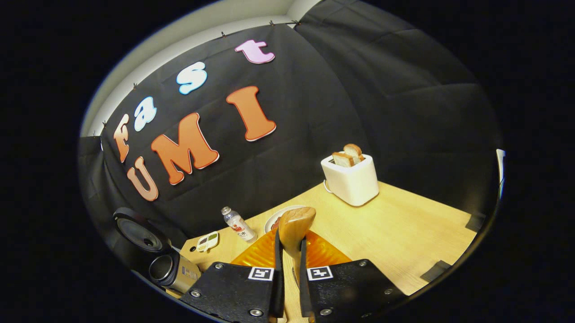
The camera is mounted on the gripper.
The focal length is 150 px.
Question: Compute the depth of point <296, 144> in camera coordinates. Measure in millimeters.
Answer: Roughly 734mm

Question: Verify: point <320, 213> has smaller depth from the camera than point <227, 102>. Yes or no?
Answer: Yes

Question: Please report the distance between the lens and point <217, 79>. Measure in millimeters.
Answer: Roughly 576mm

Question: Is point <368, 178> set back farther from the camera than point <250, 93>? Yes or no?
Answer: No

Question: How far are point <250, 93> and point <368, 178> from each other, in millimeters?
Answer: Roughly 681mm

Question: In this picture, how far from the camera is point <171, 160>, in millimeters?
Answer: Roughly 598mm

